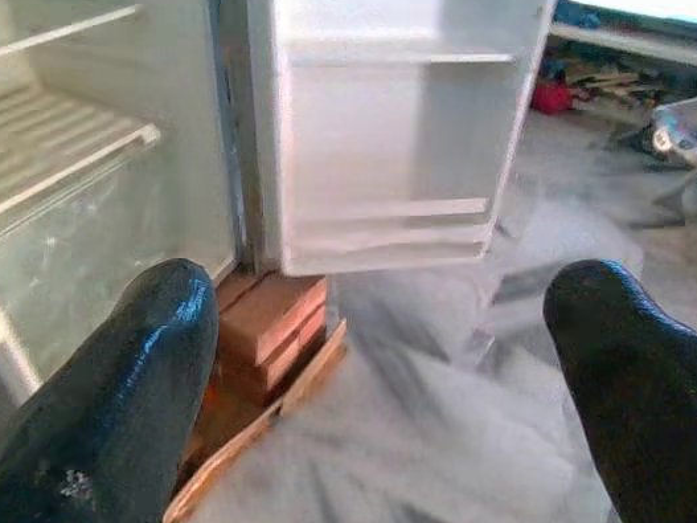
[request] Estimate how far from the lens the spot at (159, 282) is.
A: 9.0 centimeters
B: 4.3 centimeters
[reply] A
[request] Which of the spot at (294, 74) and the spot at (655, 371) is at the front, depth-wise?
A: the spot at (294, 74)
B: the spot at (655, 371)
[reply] B
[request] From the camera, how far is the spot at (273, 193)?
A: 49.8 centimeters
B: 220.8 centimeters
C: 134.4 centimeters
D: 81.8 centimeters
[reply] D
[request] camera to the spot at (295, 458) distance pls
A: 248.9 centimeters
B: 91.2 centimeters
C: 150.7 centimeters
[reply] B
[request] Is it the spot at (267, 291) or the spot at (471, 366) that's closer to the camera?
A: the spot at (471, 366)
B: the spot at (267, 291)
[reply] B
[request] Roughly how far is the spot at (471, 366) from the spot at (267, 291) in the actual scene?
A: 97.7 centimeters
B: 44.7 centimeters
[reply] B
